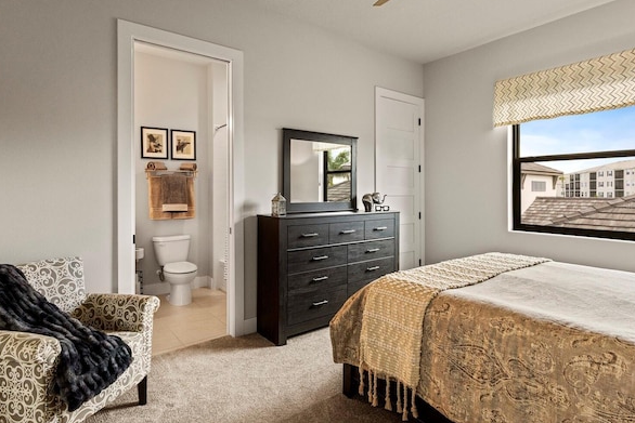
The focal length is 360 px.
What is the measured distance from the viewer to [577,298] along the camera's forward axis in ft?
6.05

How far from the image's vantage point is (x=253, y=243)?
323 centimetres

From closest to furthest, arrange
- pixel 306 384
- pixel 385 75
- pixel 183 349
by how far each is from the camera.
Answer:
pixel 306 384 → pixel 183 349 → pixel 385 75

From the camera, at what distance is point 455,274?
87.7 inches

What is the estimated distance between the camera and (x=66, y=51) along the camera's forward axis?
7.71 ft

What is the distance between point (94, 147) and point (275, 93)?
1565 millimetres

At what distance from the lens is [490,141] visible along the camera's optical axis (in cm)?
401

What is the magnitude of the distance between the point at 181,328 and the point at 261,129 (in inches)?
77.3

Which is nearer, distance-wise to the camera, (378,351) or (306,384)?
(378,351)

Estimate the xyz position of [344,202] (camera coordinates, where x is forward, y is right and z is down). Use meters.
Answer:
(3.85, 0.28, -0.09)

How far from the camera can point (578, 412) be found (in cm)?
129

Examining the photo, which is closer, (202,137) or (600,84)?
(600,84)

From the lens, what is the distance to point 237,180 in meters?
3.12

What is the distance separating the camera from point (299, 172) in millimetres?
3502

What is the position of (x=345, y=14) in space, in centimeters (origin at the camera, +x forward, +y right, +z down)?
(335, 26, -184)

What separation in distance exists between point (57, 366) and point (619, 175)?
14.2ft

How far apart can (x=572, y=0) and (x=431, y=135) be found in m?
1.89

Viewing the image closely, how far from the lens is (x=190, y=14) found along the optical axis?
112 inches

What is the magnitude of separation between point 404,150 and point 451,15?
5.21 feet

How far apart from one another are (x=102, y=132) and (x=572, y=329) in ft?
9.44

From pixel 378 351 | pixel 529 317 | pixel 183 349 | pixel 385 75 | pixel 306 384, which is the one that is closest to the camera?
pixel 529 317

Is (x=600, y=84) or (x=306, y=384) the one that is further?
(x=600, y=84)

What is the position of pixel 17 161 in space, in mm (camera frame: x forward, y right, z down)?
(2210, -1830, -305)
